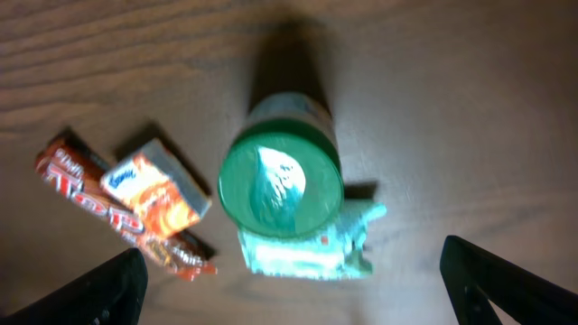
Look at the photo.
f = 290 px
If the green lid were perfectly sharp in this shot, would any blur on the green packet @ (323, 256) come from it being behind the focus or in front of the focus? Answer: Behind the focus
With y measured downward from the top of the image, whose center has the higher y number, the green lid or the green packet @ (323, 256)? Answer: The green packet
If a ripple spread out evenly in all directions from the camera, which object would it pass second, the green lid or the green packet @ (323, 256)? Answer: The green packet
